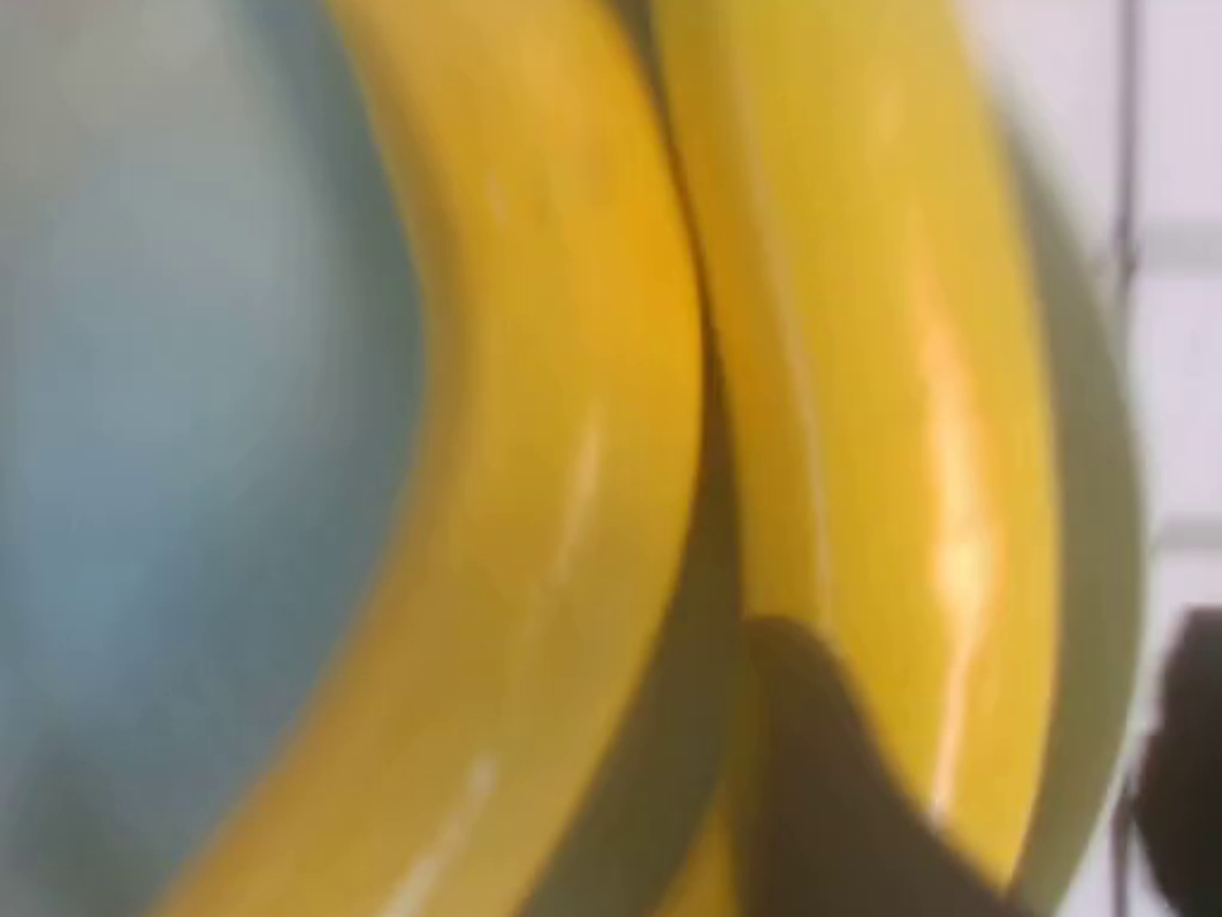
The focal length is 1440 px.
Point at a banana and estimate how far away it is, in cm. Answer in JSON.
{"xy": [865, 256], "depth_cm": 17.8}
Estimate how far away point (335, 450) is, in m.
0.221
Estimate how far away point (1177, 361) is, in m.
0.218
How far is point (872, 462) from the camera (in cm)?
17.9
